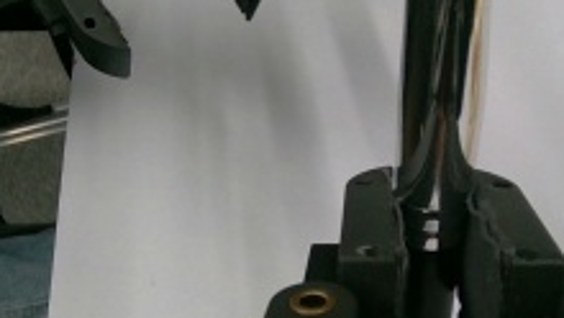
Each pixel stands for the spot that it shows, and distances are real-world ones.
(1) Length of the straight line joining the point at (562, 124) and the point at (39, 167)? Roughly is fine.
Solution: 1.17 meters or so.
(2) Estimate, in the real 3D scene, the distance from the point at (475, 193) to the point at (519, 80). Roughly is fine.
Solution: About 0.19 meters, straight-line.
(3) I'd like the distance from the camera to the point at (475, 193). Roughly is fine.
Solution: Looks like 0.09 meters.
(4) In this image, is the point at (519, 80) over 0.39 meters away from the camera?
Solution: no
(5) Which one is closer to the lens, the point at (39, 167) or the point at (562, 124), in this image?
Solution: Looks like the point at (562, 124).
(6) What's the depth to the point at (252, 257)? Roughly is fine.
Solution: I'd say 0.24 meters.
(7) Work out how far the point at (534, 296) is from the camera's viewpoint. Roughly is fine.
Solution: 0.07 meters, roughly.
